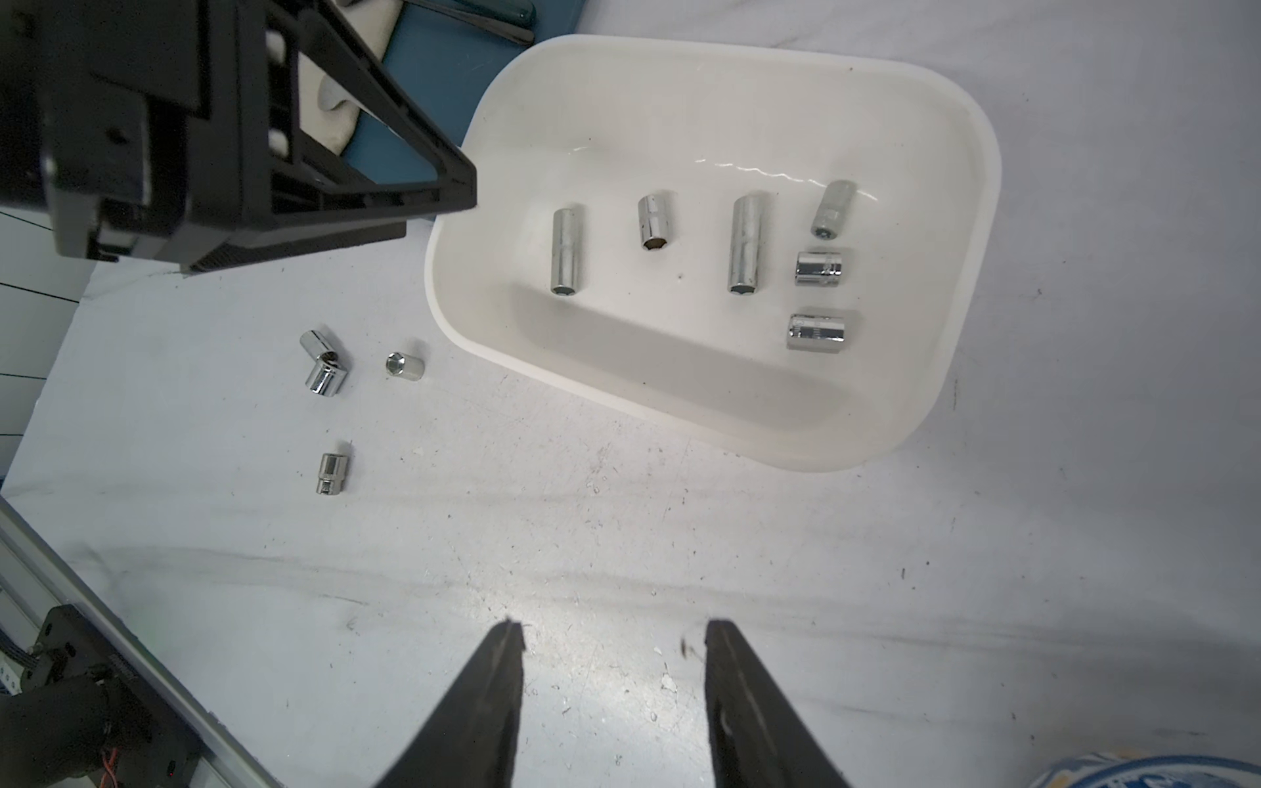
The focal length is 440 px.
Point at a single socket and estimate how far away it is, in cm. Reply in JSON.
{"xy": [404, 366], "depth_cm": 29.7}
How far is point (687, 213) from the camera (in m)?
0.267
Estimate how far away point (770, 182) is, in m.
0.257
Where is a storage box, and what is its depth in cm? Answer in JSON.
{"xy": [647, 368], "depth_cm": 26.1}
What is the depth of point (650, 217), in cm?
26.4
